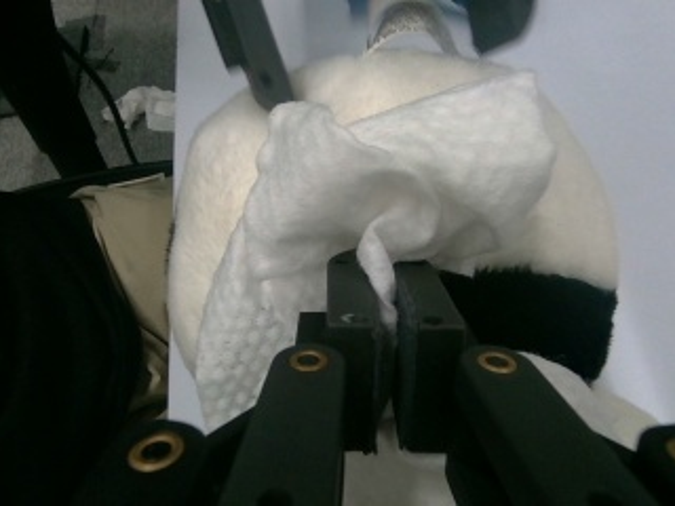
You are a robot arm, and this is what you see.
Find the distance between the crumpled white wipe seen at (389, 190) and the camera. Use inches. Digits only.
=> 3.5
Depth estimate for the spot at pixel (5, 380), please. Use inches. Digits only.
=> 10.6
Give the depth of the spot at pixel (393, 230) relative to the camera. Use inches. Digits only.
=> 3.7
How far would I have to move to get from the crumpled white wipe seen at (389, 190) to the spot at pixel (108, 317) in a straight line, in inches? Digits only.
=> 12.0
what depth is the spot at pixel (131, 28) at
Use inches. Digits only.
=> 51.1
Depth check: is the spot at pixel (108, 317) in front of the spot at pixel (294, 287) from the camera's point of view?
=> no
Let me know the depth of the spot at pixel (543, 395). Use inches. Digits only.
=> 2.5
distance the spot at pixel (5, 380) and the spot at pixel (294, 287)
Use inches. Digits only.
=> 10.4
